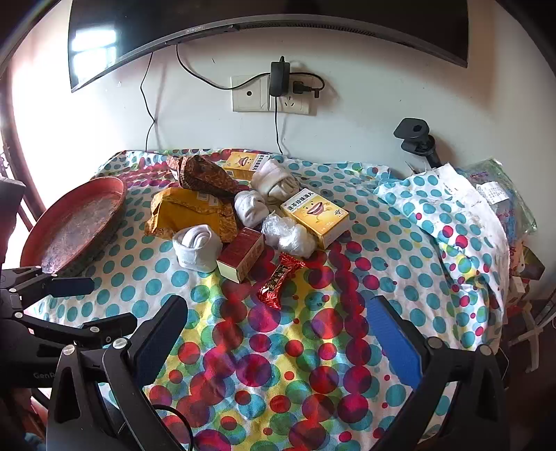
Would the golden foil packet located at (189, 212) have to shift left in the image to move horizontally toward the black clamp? no
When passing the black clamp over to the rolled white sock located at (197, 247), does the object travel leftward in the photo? yes
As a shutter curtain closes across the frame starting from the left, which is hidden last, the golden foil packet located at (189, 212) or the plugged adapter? the plugged adapter
